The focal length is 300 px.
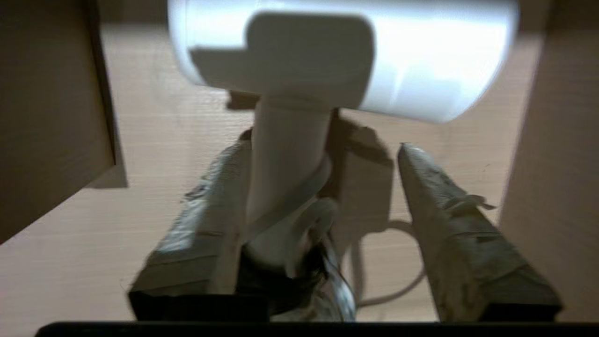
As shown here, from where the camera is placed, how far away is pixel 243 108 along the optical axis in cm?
22.6

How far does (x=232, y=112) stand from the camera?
224mm
